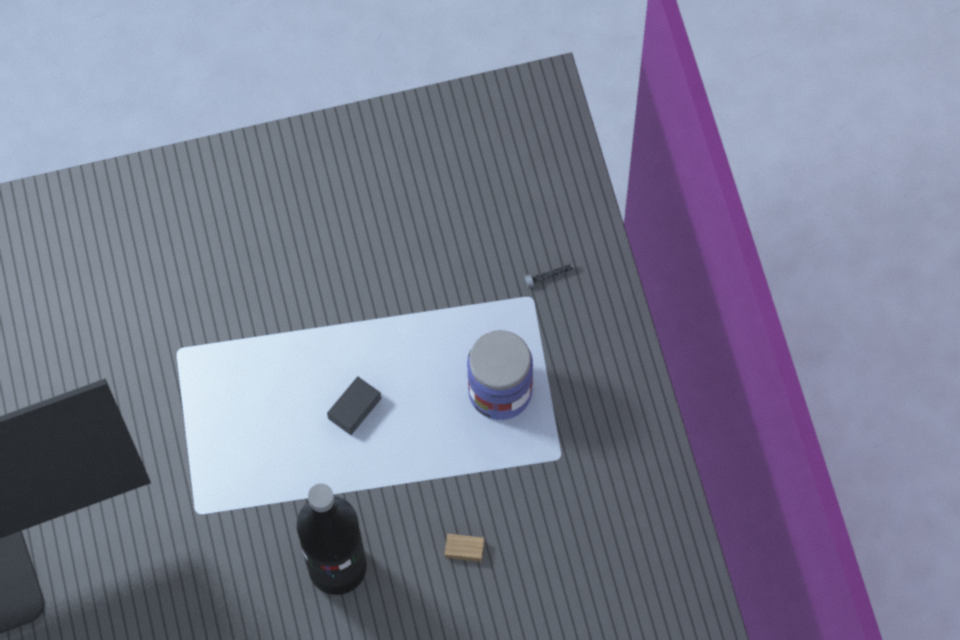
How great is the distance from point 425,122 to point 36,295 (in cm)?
58.4

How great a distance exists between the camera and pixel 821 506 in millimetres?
2993

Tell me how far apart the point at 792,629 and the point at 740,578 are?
34.0cm

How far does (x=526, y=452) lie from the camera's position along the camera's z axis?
3.191 metres

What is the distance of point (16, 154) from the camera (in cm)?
437.8

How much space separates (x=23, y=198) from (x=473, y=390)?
697 millimetres

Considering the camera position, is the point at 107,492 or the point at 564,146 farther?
the point at 564,146

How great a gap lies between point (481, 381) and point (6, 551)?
654 millimetres

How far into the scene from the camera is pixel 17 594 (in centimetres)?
311.6

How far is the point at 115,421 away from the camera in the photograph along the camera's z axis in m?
2.834

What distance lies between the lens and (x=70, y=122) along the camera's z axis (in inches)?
173.27

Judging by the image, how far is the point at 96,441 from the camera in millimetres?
2867

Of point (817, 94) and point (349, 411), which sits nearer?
point (349, 411)

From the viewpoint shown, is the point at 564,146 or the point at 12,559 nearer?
the point at 12,559

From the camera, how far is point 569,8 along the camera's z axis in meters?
4.477

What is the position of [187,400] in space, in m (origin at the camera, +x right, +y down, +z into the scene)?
(-0.388, 0.107, 3.223)

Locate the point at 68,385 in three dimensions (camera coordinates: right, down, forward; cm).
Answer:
(-54.8, 8.7, 323.3)
